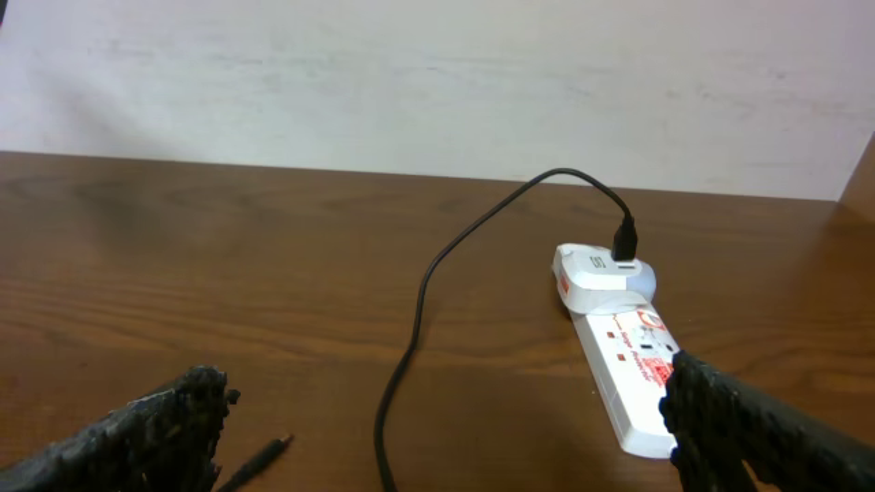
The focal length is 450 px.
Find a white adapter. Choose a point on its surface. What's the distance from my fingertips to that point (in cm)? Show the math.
Where the fingertips would meet: pixel (432, 407), depth ≈ 9.5 cm
White adapter: pixel (606, 287), depth ≈ 34.0 cm
Ahead = object depth − fingertip depth = 34.0 − 9.5 = 24.5 cm
Right of the fingertips ≈ 13.3 cm
Down from the fingertips ≈ -0.1 cm
Total distance = √(ahead² + right² + down²) = √(24.5² + 13.3² + (-0.1)²) = 27.9 cm
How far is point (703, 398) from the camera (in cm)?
8.2
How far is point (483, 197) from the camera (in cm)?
55.6
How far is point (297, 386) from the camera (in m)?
0.294
